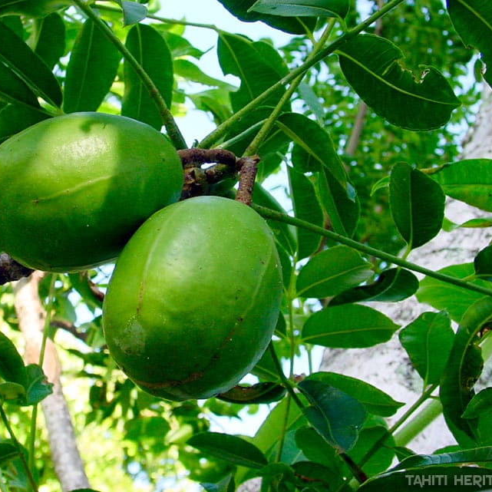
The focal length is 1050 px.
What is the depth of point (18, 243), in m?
0.367
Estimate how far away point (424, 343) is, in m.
0.449
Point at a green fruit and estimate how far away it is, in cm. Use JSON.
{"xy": [74, 189], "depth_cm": 36.2}
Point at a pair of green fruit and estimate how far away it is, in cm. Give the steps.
Pixel: (153, 237)
Endpoints: (13, 136), (259, 354)
Size in pixels = sqrt((259 - 13)**2 + (354 - 136)**2) = 329 px
Physical size ~ 11.4 cm
Depth = focal length * physical size / size in pixels = 1050 * 11.4 / 329 = 36.4 cm
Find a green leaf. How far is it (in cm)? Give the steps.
Pixel: (469, 363)
Endpoints: (454, 435), (487, 297)
Size in pixels = sqrt((487 - 454)**2 + (435 - 297)**2) = 142 px
Physical size ~ 5.6 cm
Depth = focal length * physical size / size in pixels = 1050 * 5.6 / 142 = 41.4 cm
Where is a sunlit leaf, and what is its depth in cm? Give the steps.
Pixel: (396, 84)
Endpoints: (341, 47), (448, 120)
Size in pixels = sqrt((448 - 341)**2 + (120 - 47)**2) = 130 px
Physical size ~ 5.1 cm
Depth = focal length * physical size / size in pixels = 1050 * 5.1 / 130 = 41.2 cm
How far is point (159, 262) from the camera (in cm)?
34.8
